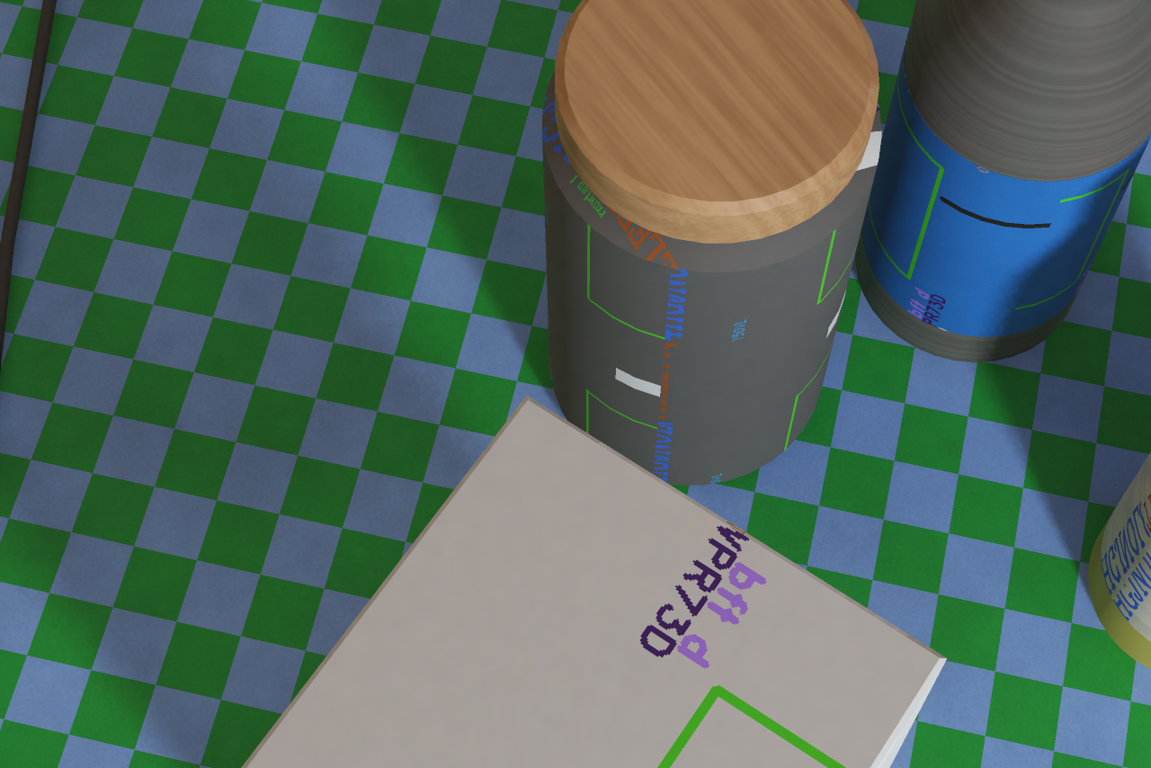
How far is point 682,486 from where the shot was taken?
524 millimetres

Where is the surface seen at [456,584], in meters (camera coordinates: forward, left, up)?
(0.279, 0.016, -0.027)

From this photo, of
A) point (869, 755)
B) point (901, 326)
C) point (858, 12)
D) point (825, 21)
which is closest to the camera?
point (869, 755)

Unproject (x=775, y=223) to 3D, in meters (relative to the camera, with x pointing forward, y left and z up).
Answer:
(0.408, -0.039, 0.032)

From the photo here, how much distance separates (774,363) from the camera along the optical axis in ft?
1.521

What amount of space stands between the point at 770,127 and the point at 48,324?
0.227m

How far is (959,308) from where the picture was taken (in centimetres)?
51.4

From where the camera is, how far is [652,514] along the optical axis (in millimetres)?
283

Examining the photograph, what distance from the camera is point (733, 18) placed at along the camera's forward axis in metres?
0.418

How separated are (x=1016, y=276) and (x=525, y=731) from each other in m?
0.262

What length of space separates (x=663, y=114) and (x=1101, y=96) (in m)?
0.098

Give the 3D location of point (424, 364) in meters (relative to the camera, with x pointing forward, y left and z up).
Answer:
(0.539, 0.039, 0.005)

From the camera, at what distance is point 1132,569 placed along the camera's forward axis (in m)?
0.477

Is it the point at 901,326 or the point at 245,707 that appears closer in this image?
the point at 245,707

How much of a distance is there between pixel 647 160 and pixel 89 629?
7.83 inches

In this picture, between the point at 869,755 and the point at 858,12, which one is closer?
the point at 869,755

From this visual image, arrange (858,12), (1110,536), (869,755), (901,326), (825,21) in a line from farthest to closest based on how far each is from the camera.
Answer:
(858,12)
(901,326)
(1110,536)
(825,21)
(869,755)

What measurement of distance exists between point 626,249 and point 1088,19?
0.107 meters

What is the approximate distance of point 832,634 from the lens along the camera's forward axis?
27.6 cm

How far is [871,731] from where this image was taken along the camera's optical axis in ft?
0.887

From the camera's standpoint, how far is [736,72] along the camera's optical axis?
1.355 feet

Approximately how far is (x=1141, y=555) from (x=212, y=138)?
27.0 cm
